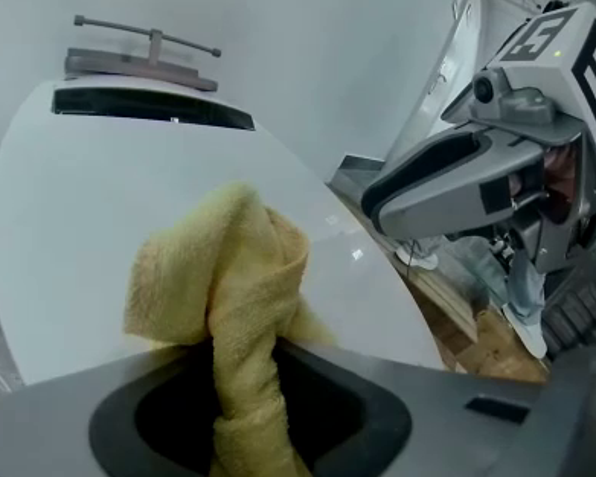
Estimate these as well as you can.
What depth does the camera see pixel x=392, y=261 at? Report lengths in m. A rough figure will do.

0.97

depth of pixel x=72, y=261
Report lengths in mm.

92

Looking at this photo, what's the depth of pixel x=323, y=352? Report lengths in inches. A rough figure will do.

3

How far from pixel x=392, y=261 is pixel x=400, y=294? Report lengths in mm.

753

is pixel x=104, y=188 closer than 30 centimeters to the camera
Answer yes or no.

yes

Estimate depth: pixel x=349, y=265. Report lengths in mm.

252

